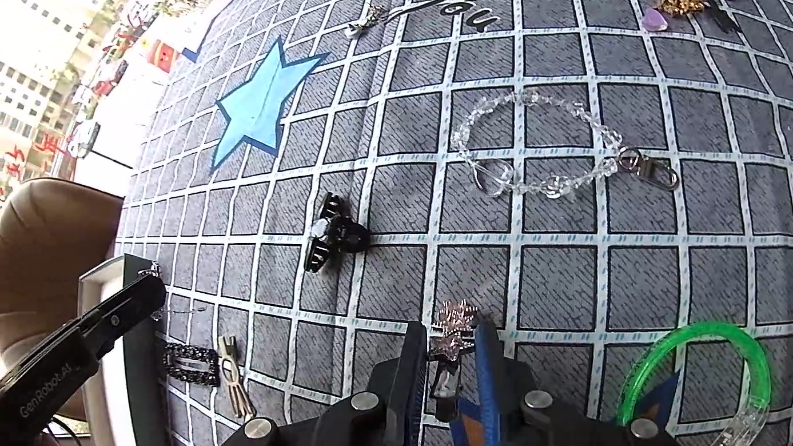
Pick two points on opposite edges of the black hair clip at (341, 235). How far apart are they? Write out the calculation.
Actual size ≈ 3.1 cm
Edge pixels: (310, 230), (369, 241)
Apparent size = √((369 - 310)² + (241 - 230)²) = 60 px
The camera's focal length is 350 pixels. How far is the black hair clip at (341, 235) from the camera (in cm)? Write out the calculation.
Distance from the camera = focal length · actual size / apparent size = 350 · 3.1 / 60 = 18.1 cm
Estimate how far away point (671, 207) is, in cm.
13.9
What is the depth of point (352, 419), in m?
0.066
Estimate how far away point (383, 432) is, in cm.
6.8
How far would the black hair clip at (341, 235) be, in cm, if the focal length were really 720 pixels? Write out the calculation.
Distance from the camera = focal length · actual size / apparent size = 720 · 3.1 / 60 = 37.2 cm
